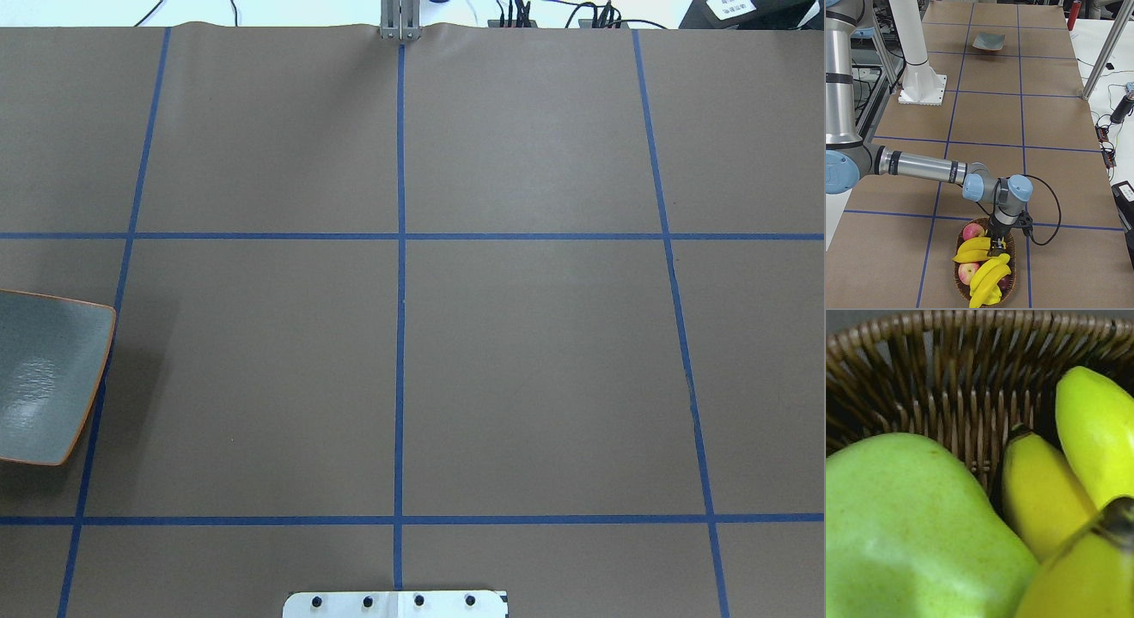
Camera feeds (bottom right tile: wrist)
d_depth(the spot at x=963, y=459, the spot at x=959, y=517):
57 millimeters.
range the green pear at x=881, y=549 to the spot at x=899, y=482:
20 millimeters.
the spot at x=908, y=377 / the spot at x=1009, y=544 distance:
70 millimeters.
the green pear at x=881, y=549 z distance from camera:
148 millimeters.
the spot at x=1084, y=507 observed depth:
169 millimeters.
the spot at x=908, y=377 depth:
182 millimeters.
